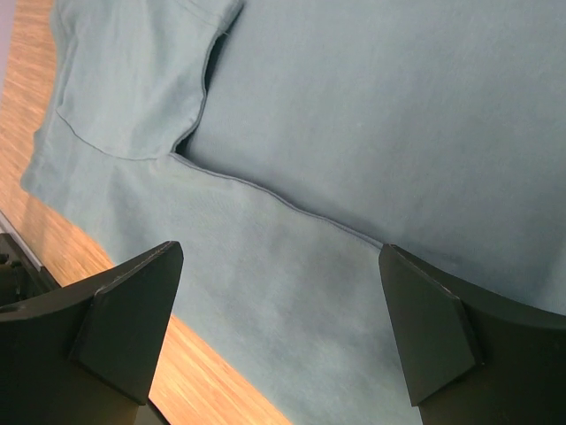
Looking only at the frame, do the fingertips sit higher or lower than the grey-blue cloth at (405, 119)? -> lower
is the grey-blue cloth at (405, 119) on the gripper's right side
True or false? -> true
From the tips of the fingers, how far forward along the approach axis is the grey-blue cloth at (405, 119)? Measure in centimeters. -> 5.5 cm
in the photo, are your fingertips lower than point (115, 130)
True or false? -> true
